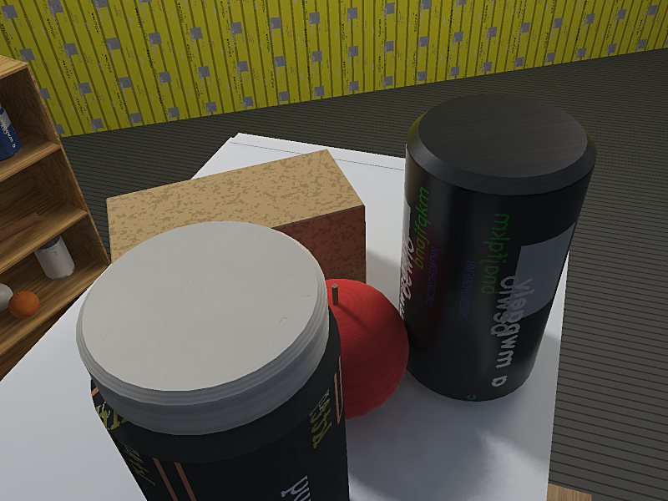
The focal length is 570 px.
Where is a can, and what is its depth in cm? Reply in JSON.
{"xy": [487, 237], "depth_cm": 19.4}
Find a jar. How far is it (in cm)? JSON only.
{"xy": [219, 366], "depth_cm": 11.7}
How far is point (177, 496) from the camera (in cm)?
13.5
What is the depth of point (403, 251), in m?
0.236
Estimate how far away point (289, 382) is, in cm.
12.3
